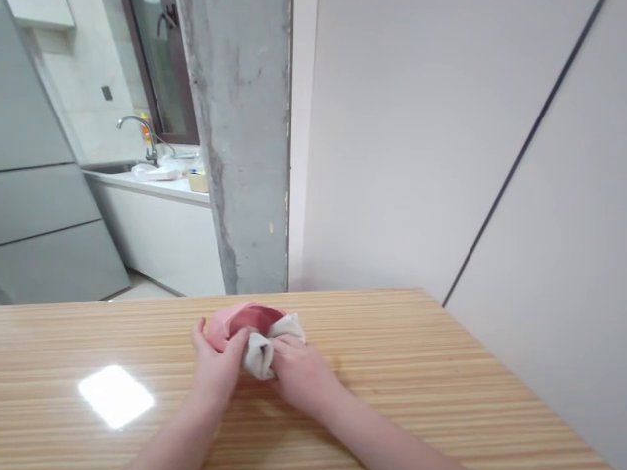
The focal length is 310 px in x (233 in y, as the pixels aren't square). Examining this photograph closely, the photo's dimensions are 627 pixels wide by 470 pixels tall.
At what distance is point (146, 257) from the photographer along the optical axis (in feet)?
5.070

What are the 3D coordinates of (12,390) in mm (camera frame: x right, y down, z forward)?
(-428, 291, 338)

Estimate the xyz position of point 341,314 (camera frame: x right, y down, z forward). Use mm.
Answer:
(49, 187, 539)

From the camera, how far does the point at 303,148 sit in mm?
689

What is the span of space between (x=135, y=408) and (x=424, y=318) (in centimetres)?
49.0

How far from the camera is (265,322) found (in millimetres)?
416

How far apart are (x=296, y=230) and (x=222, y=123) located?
353mm

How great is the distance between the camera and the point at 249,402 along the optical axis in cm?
34.0

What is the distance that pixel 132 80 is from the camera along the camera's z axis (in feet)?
5.877

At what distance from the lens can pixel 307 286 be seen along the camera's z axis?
886mm

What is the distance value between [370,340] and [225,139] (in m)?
0.624

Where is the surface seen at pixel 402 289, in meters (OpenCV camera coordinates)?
(0.174, 0.148, 0.638)

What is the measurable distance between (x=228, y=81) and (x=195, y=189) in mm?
483

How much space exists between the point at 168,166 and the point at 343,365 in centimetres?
122.3

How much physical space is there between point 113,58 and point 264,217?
1.872 meters

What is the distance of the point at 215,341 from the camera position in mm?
347

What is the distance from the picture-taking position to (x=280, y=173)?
672 mm

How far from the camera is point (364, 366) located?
42.4cm
